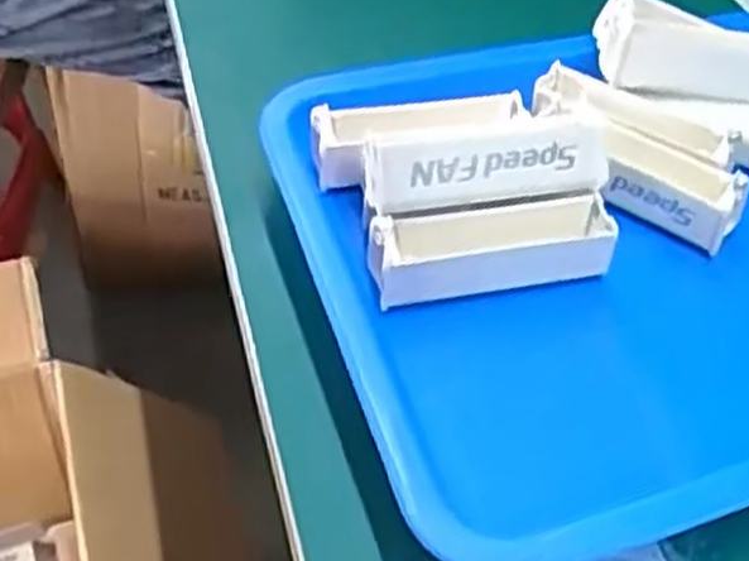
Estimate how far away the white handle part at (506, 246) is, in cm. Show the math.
Opposite edges: (366, 263), (617, 236)
Real span ≈ 10.5 cm
Apparent span = sqrt((617 - 366)^2 + (263 - 236)^2) = 252 px
Focal length ≈ 990 px
Distance from the camera = focal length * real span / apparent span = 990 * 10.5 / 252 = 41.2 cm
